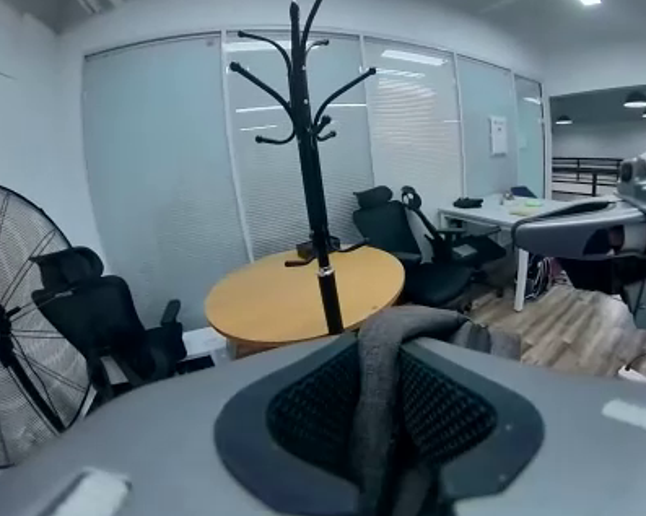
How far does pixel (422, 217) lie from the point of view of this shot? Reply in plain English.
Somewhere near 1.76 meters.
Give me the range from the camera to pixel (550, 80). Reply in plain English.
1.92 meters or so.
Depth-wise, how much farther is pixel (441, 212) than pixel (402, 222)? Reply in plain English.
Around 0.31 meters deeper.
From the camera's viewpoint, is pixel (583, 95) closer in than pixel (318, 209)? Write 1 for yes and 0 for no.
0
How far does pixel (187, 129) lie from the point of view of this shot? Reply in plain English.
Estimated at 1.46 meters.
